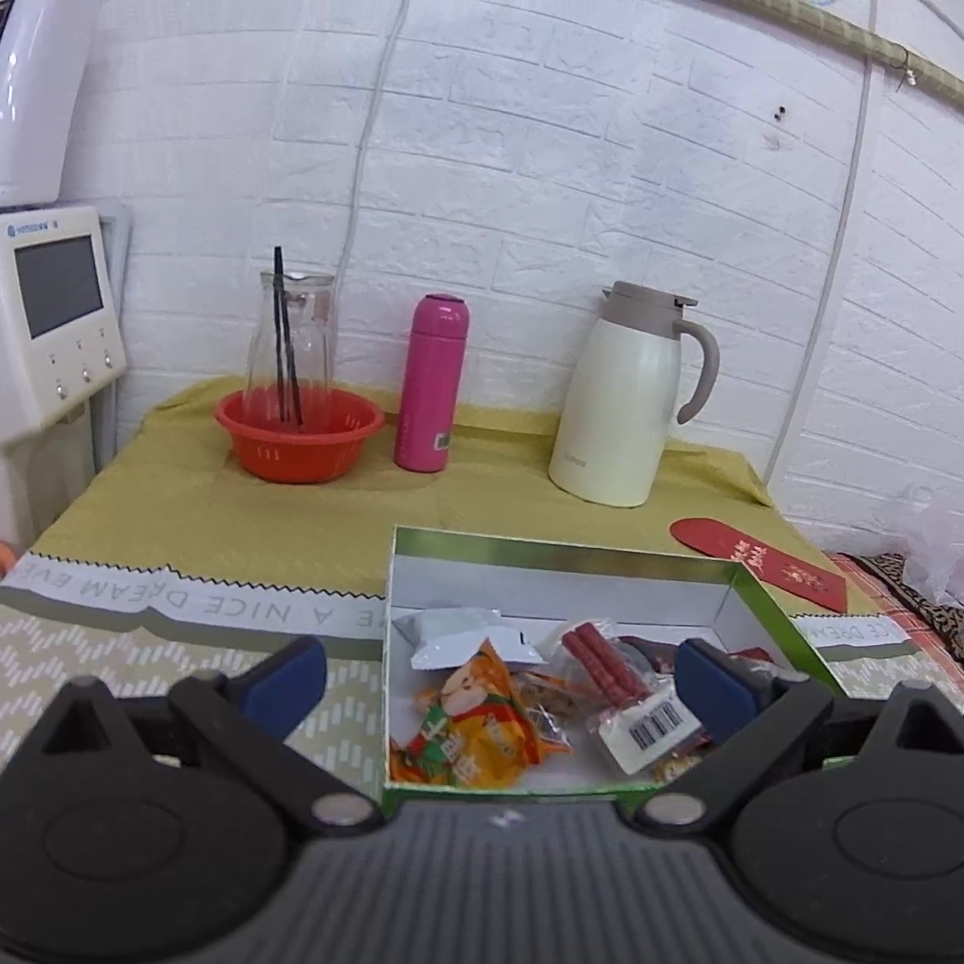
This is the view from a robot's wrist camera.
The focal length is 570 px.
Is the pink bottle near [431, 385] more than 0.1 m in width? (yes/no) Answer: No
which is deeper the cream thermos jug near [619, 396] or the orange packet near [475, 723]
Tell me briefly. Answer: Probably the cream thermos jug.
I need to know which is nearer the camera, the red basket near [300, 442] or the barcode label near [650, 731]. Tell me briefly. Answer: Closer: the barcode label
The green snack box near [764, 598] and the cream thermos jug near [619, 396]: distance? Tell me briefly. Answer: Somewhere around 0.300 m.
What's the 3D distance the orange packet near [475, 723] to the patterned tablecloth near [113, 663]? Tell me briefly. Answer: roughly 0.228 m
